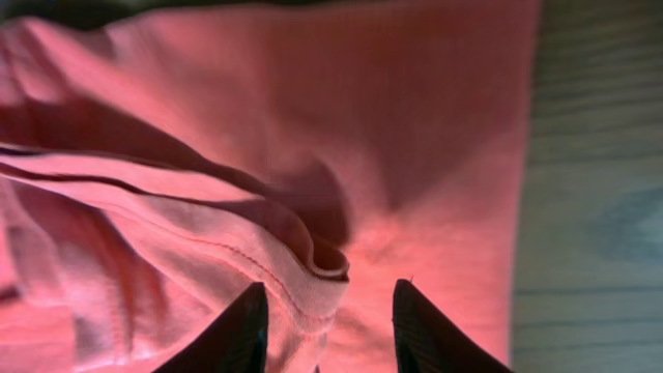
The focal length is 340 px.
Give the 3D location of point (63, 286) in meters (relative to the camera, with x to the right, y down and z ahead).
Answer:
(-0.122, 0.047, 0.153)

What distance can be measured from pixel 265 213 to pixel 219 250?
0.03 metres

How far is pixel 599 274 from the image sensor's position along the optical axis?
0.16 metres

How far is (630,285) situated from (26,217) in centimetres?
28.3

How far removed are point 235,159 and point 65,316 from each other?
0.12 metres

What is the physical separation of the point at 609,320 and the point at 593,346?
0.059ft

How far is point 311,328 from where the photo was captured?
6.43 inches

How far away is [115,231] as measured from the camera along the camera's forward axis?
15.1cm

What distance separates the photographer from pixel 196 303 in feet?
0.53

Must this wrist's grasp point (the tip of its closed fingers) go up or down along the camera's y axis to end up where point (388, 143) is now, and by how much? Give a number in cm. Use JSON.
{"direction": "up", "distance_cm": 5.2}

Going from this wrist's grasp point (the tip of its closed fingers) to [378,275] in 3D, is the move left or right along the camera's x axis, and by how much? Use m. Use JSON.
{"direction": "right", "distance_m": 0.024}

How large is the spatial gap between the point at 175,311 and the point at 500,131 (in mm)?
169

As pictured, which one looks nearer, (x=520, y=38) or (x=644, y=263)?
(x=520, y=38)

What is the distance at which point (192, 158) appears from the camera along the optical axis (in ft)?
0.46

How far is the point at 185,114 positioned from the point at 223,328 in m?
0.09

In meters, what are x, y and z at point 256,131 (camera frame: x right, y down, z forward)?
(-0.029, -0.022, 0.135)

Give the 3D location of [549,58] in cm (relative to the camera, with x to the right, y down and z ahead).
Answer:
(8.3, -4.8, 12.6)

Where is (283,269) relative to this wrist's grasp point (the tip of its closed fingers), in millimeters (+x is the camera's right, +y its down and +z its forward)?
(-20, 3, 55)

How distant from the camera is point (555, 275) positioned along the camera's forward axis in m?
0.16

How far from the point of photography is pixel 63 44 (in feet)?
0.39

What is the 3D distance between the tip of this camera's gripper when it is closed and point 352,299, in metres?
0.07

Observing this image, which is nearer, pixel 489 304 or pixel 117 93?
pixel 117 93

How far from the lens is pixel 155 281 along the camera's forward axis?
0.521ft

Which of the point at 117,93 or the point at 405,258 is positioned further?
the point at 405,258

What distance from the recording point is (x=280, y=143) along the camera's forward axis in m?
0.14
